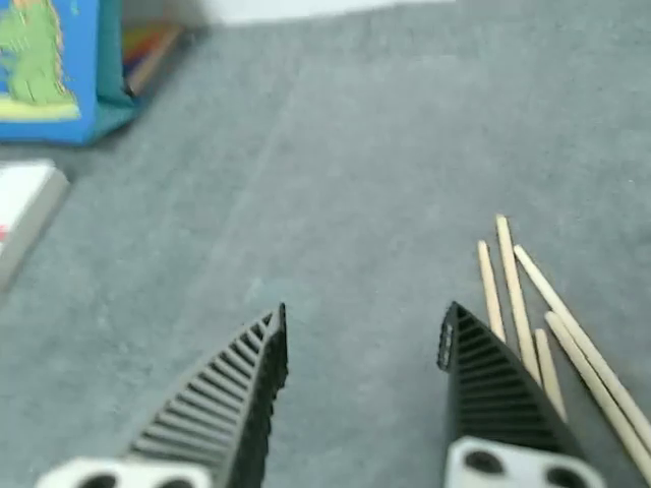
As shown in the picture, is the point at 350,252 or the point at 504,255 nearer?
the point at 504,255

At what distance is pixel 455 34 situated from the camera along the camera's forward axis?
380 mm

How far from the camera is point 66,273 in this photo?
0.312m

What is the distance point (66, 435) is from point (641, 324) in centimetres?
28.9

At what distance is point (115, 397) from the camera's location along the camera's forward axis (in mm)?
248

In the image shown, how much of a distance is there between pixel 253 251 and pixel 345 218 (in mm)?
61

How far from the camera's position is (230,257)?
0.950 ft

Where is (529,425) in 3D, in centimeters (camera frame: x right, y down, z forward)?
(3.7, 3.3, 8.4)

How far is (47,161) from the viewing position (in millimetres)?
404

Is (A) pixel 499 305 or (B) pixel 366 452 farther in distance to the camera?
(A) pixel 499 305

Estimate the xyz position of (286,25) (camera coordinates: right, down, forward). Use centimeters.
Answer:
(-3.7, -21.6, 45.6)

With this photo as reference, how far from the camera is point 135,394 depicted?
0.246m

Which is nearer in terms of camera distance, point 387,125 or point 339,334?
point 339,334

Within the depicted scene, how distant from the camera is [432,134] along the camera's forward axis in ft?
1.036

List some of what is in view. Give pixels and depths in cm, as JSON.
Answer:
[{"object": "blue box", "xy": [50, 61], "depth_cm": 36.5}]

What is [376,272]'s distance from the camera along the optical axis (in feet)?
0.850

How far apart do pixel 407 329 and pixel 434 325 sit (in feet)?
0.046

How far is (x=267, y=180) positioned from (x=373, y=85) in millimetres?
119
